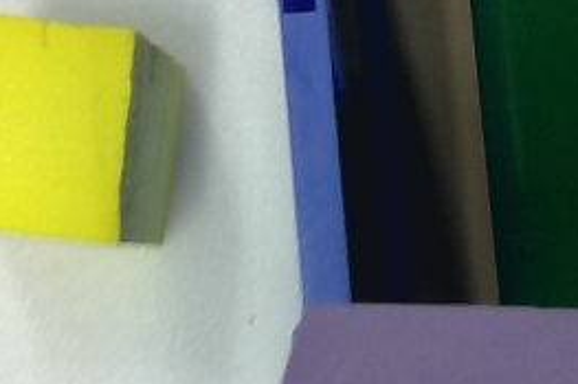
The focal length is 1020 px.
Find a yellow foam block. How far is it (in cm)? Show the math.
Location: (56, 117)
Edges: (40, 232), (65, 25)
Size in the image = √((65 − 40)² + (232 − 25)²) = 209 px
Physical size ≈ 6.0 cm
Depth = focal length × physical size ÷ size in the image = 1020 × 6.0 ÷ 209 = 29.3 cm
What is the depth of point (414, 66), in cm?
38.7
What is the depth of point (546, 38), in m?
0.319
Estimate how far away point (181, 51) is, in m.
0.356
